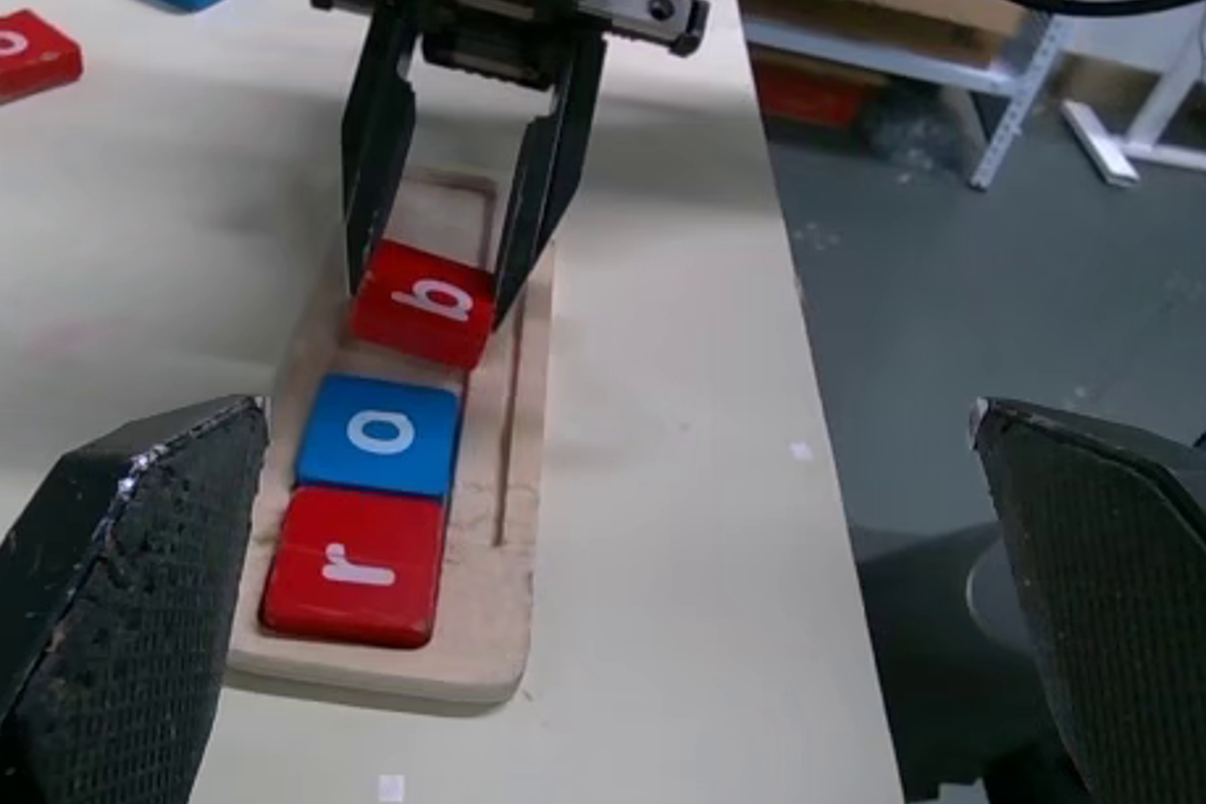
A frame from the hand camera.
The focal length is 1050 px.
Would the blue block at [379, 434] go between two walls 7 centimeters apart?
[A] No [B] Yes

[B]

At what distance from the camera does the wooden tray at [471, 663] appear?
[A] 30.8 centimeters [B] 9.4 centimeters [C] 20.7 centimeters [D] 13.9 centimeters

[C]

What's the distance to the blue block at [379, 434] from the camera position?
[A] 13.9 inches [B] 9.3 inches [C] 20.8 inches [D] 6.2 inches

[B]

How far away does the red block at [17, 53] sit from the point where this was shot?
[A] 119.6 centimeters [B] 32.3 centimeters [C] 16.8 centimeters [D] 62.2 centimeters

[B]

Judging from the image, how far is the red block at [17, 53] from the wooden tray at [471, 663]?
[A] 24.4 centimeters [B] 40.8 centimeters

[A]

